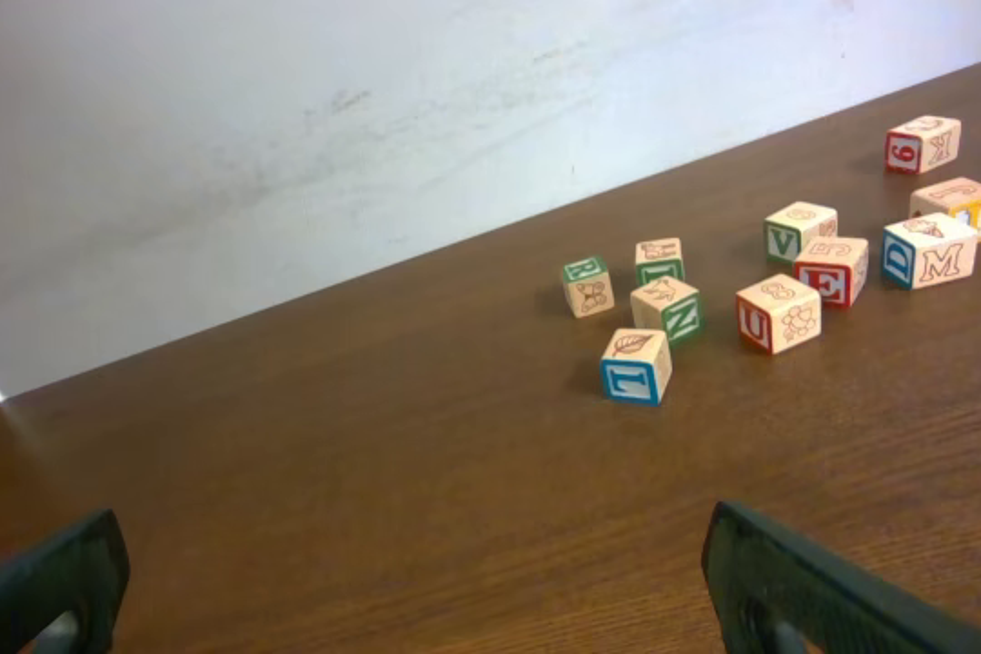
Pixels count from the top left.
1. By how much should the gripper move forward to bring its tips level with the red-marked block located at (831, 271)?
25.2 centimetres
2. Please say if the blue-faced block located at (636, 366) is on the left or right of the tool.
Right
3. Tell me which way, left or right, the TCP should go for the bold green-framed letter.
Right
4. Need the left-right offset of the orange-marked block located at (780, 315) wrt the fingertips.
Right by 20.0 centimetres
5. For the next grasp on the red-marked block located at (831, 271), shift left or shift right?
Right
